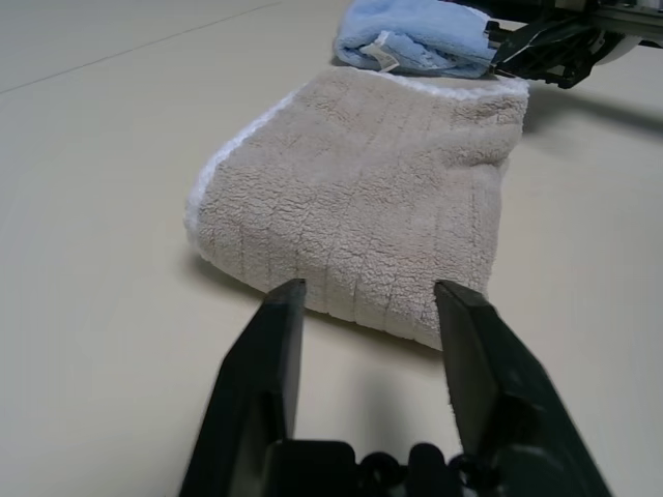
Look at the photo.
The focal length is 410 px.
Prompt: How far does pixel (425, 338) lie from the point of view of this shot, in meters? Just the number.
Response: 0.169

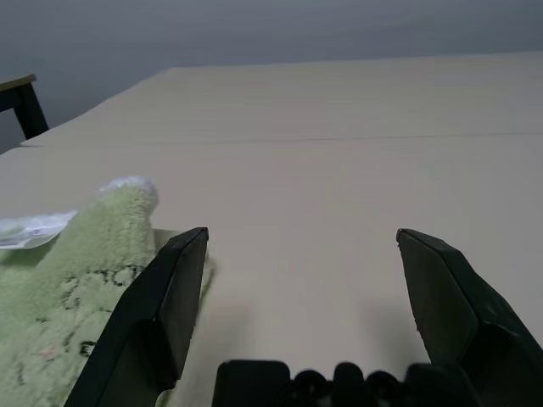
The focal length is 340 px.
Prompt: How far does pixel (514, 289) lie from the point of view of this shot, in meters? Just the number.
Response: 0.176

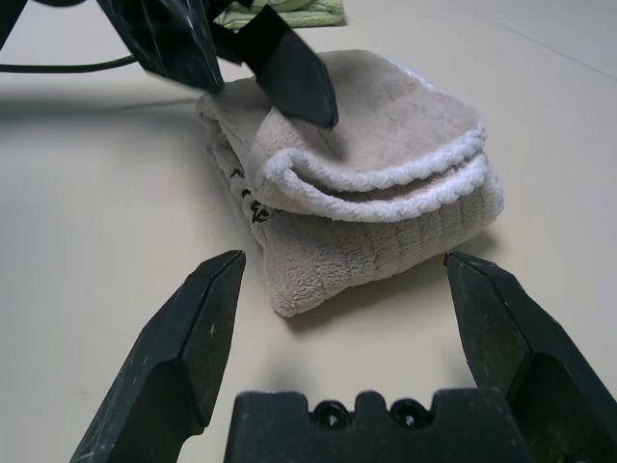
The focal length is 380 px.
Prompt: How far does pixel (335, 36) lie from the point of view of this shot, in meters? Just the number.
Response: 0.443

